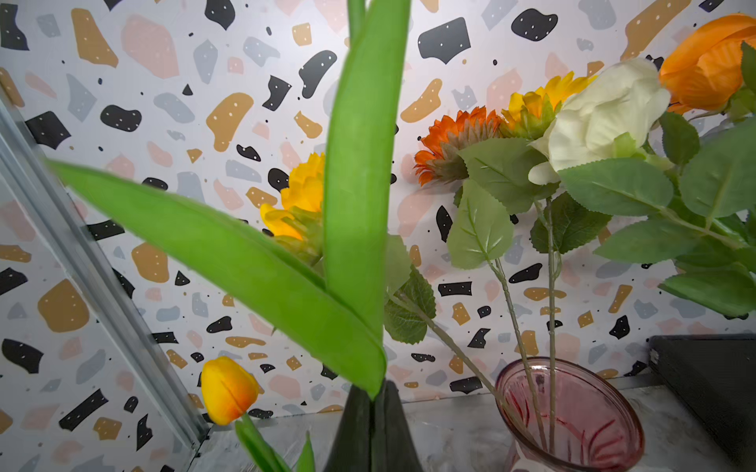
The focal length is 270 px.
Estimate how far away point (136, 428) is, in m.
0.439
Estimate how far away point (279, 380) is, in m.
0.451
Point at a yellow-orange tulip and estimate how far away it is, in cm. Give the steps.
Location: (229, 384)
Opposite edges: (209, 360), (242, 414)
Apparent size = sqrt((242 - 209)**2 + (414 - 360)**2) = 63 px
True size ~ 4.3 cm
Distance from the camera = focal length * true size / apparent size = 270 * 4.3 / 63 = 18.4 cm
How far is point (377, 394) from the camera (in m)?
0.087
